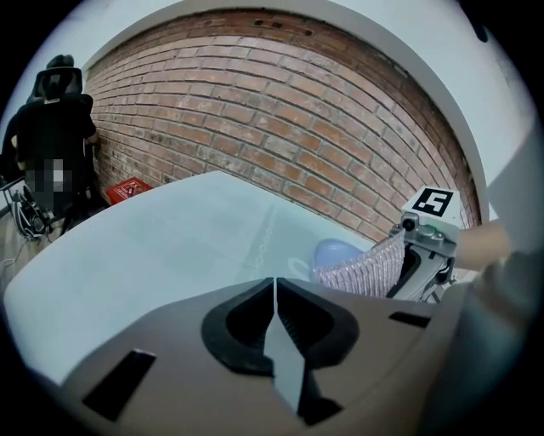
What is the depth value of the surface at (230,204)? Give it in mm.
273 millimetres

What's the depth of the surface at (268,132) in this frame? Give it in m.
0.372 metres

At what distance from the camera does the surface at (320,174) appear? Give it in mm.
412 millimetres

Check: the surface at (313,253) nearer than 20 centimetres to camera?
No

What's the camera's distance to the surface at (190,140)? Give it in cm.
40.1 centimetres

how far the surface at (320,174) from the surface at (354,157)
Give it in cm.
13.4 centimetres

